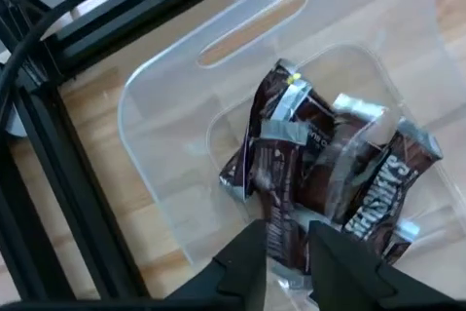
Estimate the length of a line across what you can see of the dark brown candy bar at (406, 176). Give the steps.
Actual size ≈ 6.9 cm
Endpoints: (369, 241), (430, 136)
Size in the image = √((430 - 369)² + (241 - 136)²) = 121 px
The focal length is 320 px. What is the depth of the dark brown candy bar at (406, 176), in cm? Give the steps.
Depth = focal length · actual size / size in the image = 320 · 6.9 / 121 = 18.2 cm
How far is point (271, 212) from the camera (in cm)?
17.5
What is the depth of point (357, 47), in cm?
19.3
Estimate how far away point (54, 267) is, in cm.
22.1
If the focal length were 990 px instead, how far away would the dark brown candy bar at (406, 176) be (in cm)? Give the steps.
Depth = focal length · actual size / size in the image = 990 · 6.9 / 121 = 56.5 cm
